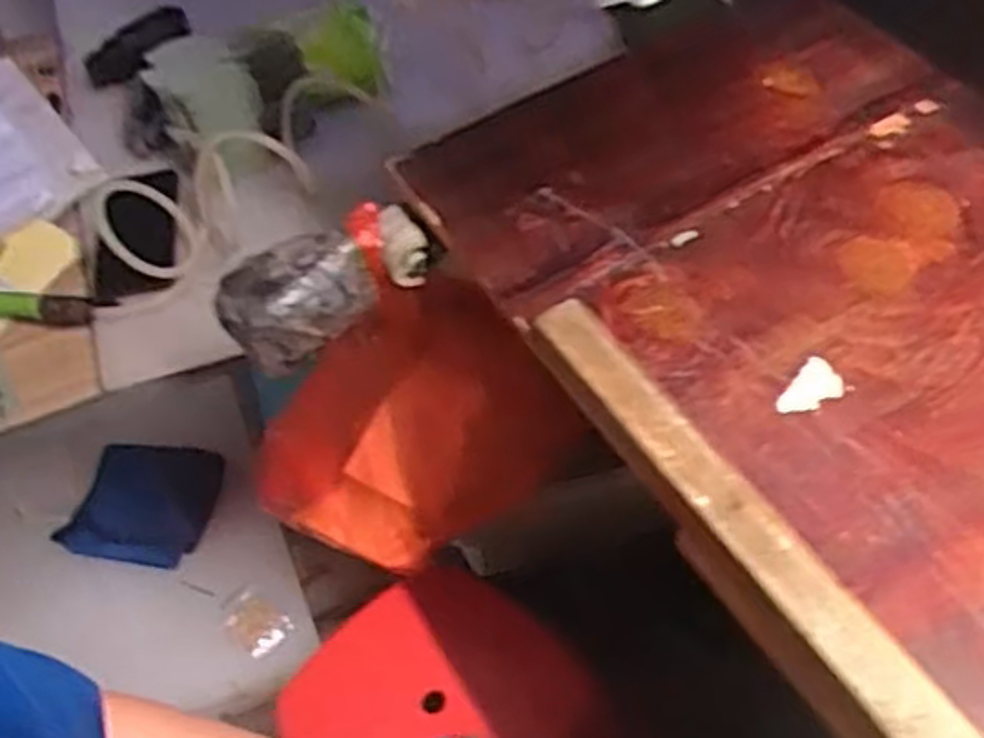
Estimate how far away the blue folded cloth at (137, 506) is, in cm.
131.9
